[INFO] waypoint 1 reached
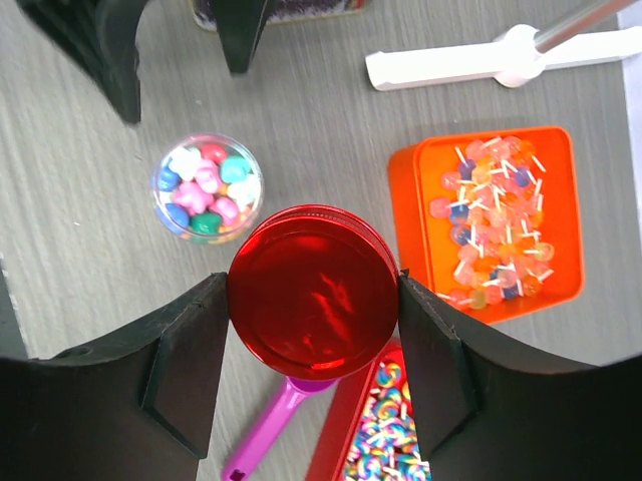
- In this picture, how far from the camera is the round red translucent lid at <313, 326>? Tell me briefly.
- 14.0 cm.
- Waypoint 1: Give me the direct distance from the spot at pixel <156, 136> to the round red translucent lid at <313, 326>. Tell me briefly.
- Around 26.6 cm, point to point.
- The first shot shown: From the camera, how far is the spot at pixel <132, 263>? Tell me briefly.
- Around 33.2 cm.
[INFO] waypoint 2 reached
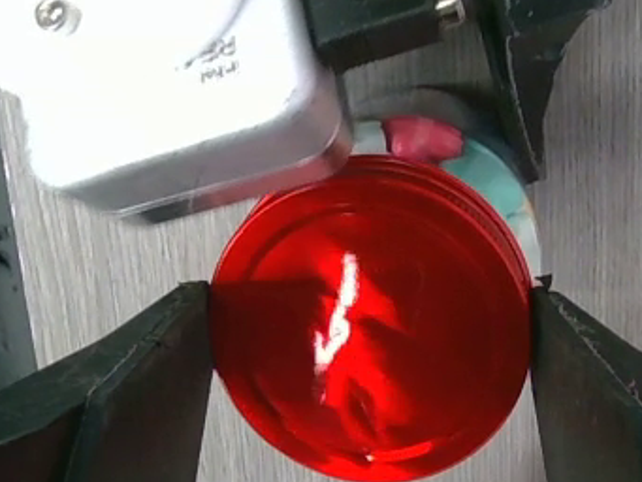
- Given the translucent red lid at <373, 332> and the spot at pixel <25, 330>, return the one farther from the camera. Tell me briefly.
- Probably the spot at pixel <25, 330>.
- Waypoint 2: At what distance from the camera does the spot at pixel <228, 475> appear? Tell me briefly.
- 31.6 cm from the camera.
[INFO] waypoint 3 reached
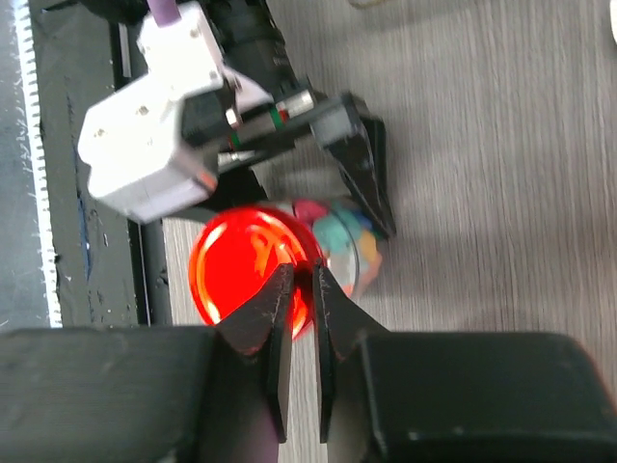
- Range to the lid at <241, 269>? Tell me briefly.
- 16.1 cm from the camera.
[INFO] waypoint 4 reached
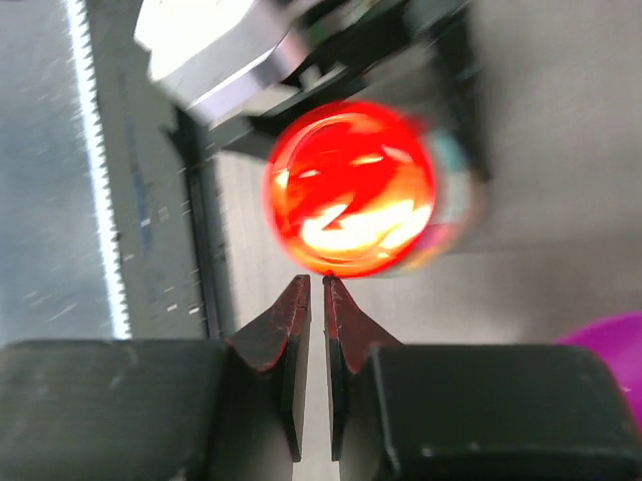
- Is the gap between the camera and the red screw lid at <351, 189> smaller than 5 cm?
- Nope.
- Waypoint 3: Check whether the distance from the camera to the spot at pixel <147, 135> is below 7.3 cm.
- Nope.
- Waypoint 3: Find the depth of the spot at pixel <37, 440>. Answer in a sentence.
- I'd say 2.8 cm.
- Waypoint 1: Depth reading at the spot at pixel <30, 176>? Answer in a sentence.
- It's 30.7 cm away.
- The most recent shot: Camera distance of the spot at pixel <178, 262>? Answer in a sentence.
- I'd say 36.6 cm.
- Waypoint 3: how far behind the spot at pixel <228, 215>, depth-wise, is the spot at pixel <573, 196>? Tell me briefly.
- Around 6.7 cm, I think.
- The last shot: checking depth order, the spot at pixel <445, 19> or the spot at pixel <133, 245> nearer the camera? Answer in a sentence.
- The spot at pixel <445, 19> is closer to the camera.
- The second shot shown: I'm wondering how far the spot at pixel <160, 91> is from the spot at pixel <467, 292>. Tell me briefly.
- Straight line: 6.7 cm.
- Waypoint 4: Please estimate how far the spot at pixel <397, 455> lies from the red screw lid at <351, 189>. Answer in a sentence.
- That's roughly 9.9 cm.
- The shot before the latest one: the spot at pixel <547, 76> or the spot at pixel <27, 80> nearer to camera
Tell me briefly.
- The spot at pixel <547, 76>, by the look of it.
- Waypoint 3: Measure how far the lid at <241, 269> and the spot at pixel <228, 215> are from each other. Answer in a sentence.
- That's roughly 2.4 cm.
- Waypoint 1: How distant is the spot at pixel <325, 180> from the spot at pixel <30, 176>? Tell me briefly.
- Just about 24.5 cm.
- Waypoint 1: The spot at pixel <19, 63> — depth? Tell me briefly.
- 30.1 cm, roughly.
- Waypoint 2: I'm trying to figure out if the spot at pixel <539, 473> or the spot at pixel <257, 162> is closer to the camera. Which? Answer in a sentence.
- I'd say the spot at pixel <257, 162>.
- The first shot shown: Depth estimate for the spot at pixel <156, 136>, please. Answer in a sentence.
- The spot at pixel <156, 136> sits about 33.3 cm away.
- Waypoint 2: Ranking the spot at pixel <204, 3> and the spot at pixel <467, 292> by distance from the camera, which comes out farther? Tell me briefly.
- Probably the spot at pixel <467, 292>.
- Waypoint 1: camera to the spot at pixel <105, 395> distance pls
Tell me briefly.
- 6.1 cm or so.
